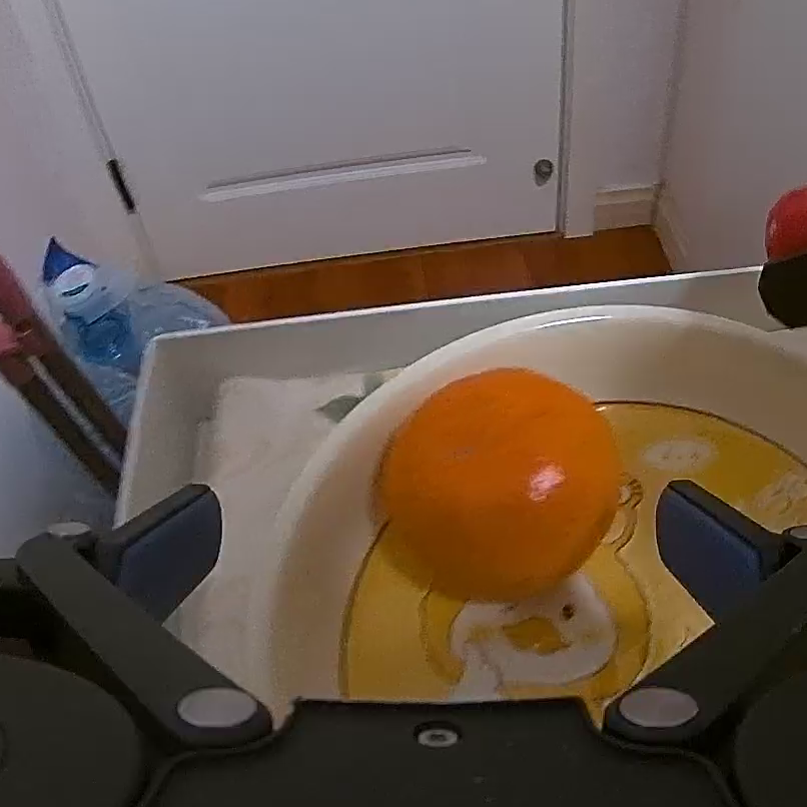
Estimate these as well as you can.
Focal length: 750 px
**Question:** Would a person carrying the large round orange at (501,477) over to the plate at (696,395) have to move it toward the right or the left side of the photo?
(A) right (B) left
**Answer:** A

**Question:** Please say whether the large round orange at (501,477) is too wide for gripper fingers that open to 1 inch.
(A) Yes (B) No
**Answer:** A

